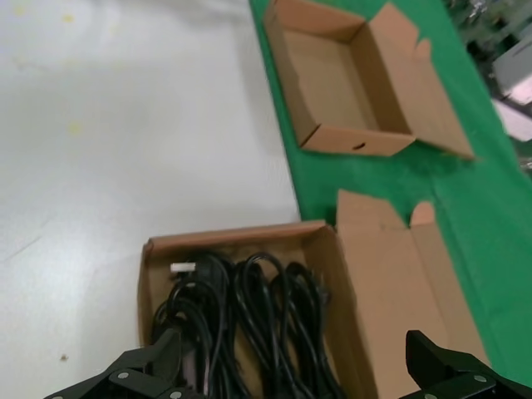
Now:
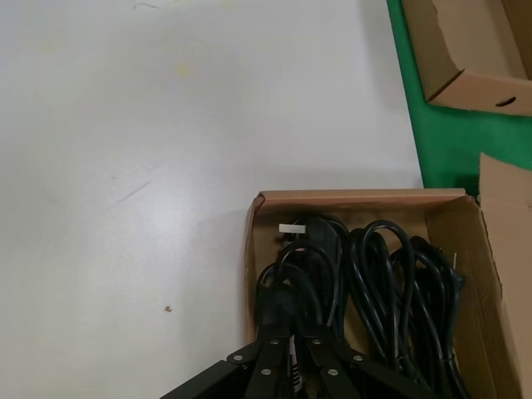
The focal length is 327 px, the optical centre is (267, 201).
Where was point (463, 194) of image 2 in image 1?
[324, 224]
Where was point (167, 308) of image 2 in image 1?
[63, 357]
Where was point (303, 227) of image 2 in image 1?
[193, 264]
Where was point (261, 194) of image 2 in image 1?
[150, 240]
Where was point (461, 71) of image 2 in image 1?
[319, 125]
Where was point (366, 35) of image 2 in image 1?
[247, 92]
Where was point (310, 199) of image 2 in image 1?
[195, 240]
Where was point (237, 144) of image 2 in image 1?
[130, 194]
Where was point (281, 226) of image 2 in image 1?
[173, 266]
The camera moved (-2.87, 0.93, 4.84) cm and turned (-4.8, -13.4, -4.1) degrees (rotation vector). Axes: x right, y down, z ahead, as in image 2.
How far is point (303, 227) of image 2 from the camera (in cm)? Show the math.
Same point in image 1: (193, 264)
Lens distortion: small
With the camera's turn undone = (193, 264) rotated by (4.8, 13.4, 4.1) degrees = (268, 232)
Disparity in x = 268 - 303 = -35 px
Pixels from centre = 268 - 267 = 1 px
Depth = (focal length * move right - pixels from centre * move ahead) / disparity = (327 * (-2.87) - 1 * 4.84) / (-35) = (-938.49 - 4.84) / (-35) = -943.33 / (-35) = 27.0 cm
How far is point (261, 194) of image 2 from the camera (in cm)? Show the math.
Same point in image 1: (150, 240)
Lens distortion: small
With the camera's turn undone = (150, 240) rotated by (4.8, 13.4, 4.1) degrees = (230, 206)
Disparity in x = 230 - 261 = -31 px
Pixels from centre = 230 - 267 = -37 px
Depth = (focal length * move right - pixels from centre * move ahead) / disparity = (327 * (-2.87) - (-37) * 4.84) / (-31) = (-938.49 - (-179.08)) / (-31) = -759.41 / (-31) = 24.5 cm
